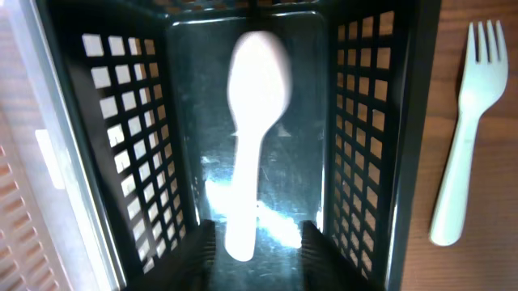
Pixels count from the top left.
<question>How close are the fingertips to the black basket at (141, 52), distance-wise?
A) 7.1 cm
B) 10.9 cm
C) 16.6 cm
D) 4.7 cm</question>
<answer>B) 10.9 cm</answer>
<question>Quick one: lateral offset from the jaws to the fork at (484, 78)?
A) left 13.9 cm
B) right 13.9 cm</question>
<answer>B) right 13.9 cm</answer>
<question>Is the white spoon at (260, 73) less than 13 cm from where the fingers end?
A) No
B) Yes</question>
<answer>B) Yes</answer>
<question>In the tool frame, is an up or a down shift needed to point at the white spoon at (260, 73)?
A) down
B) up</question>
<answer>B) up</answer>
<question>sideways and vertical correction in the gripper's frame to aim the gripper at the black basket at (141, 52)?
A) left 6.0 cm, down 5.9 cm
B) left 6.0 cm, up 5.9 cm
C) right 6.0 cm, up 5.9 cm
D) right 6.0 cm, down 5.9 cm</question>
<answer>B) left 6.0 cm, up 5.9 cm</answer>
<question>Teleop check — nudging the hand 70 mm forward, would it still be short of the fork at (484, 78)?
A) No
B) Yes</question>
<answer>B) Yes</answer>
